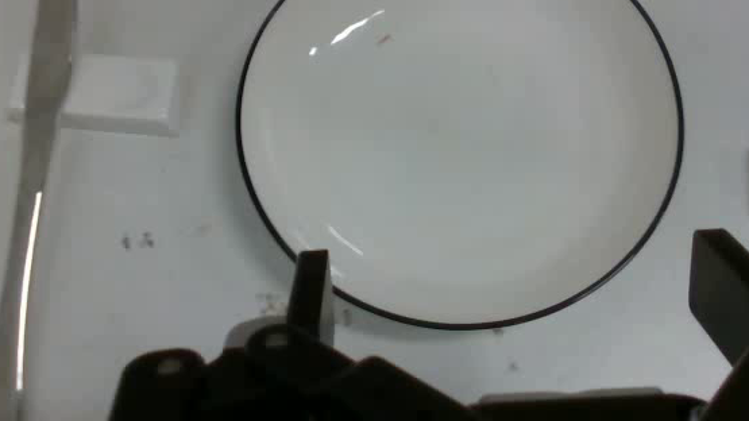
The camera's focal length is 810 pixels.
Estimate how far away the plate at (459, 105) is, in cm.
34.1
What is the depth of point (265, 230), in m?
0.359
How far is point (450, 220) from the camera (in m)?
0.352
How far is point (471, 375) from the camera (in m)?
0.339
